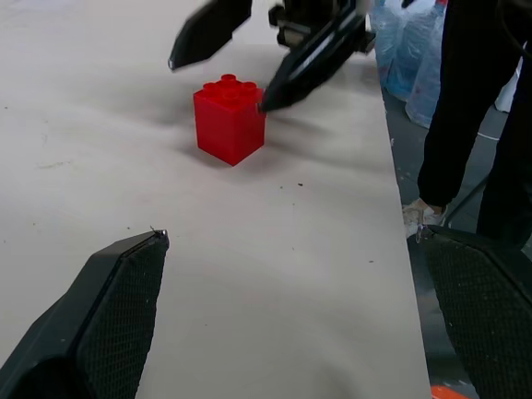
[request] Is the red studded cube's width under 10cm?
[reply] Yes.
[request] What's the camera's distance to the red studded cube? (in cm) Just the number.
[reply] 20.3
